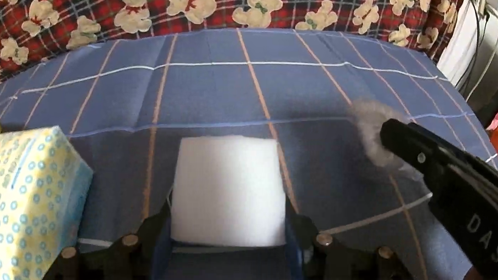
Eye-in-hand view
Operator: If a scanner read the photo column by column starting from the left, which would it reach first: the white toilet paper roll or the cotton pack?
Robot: the white toilet paper roll
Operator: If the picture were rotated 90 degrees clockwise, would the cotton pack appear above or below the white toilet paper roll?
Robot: below
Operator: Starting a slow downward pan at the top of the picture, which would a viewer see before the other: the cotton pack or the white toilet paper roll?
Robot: the cotton pack
